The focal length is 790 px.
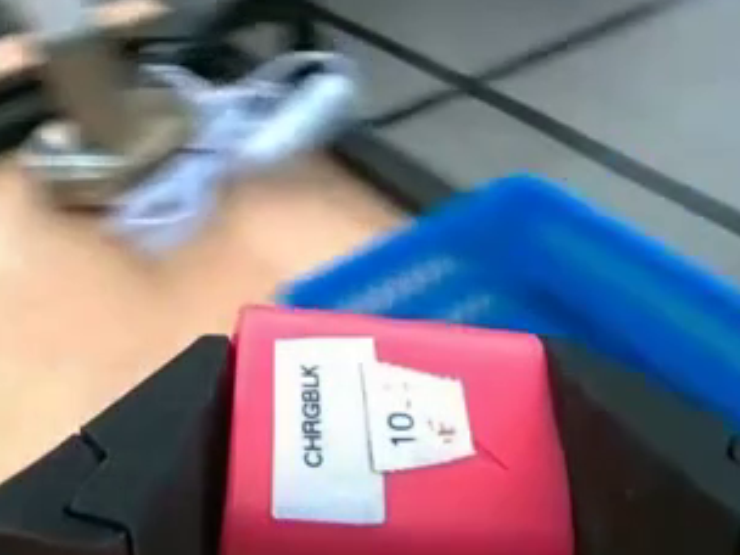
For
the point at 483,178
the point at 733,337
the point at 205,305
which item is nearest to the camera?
the point at 733,337

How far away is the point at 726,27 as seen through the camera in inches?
88.99

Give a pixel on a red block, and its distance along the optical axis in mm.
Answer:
(393, 461), 86 mm

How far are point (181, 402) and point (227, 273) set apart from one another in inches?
11.40

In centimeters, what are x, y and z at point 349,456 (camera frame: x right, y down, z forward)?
(-0.2, 1.9, 8.6)

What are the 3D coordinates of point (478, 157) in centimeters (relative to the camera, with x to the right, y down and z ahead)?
(25.0, -28.5, 186.7)

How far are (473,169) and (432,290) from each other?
155.6 cm

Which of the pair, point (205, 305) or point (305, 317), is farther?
point (205, 305)

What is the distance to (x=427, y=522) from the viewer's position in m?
0.08

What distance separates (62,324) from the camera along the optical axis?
1.144 feet

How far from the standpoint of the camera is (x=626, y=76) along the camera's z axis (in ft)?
6.92

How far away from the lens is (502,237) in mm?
319

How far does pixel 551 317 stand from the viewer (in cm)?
32.6

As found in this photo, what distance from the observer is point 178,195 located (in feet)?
1.28

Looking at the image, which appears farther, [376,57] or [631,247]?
[376,57]

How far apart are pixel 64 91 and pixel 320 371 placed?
37.6 centimetres

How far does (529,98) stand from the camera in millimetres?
2066

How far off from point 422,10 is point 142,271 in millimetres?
2334
